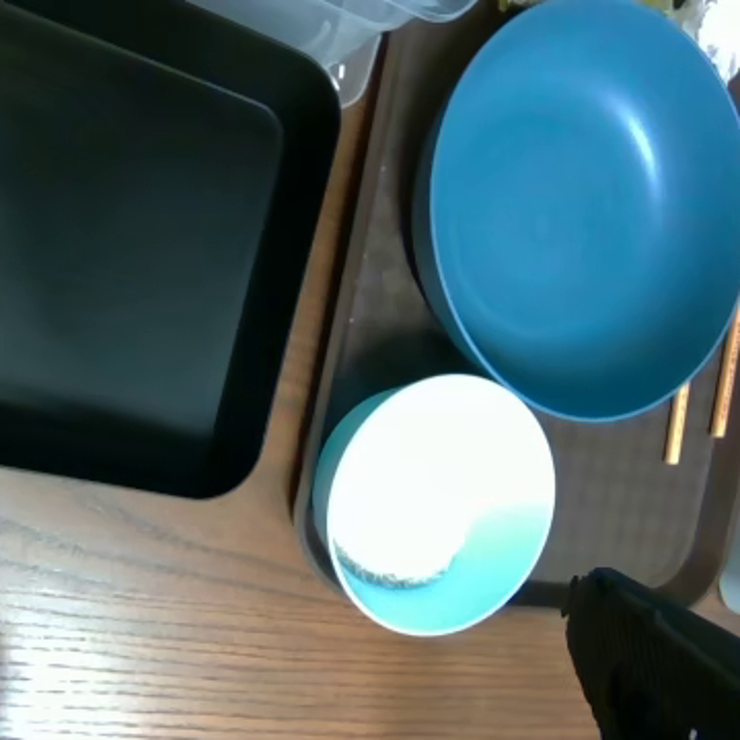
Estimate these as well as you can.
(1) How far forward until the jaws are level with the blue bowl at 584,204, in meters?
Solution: The blue bowl at 584,204 is 0.298 m ahead.
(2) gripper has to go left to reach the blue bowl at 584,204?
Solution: No
